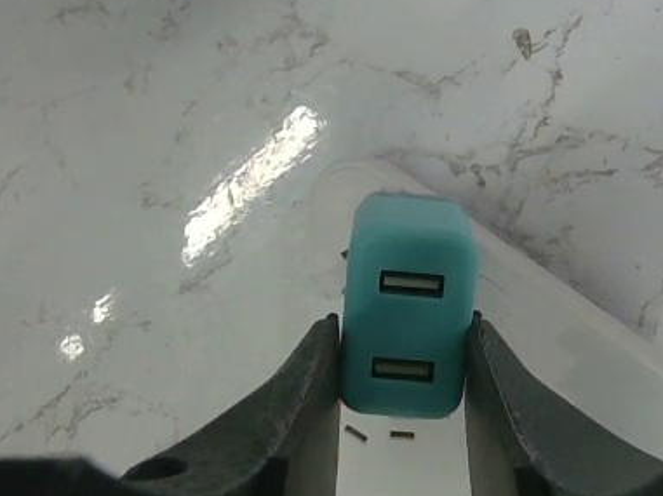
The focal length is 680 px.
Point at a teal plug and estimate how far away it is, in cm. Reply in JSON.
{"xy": [408, 291], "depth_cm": 13.3}
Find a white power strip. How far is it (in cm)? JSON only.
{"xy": [580, 378], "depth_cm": 19.9}
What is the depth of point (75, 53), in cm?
22.5
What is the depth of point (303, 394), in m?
0.101
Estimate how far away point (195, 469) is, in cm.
7.3
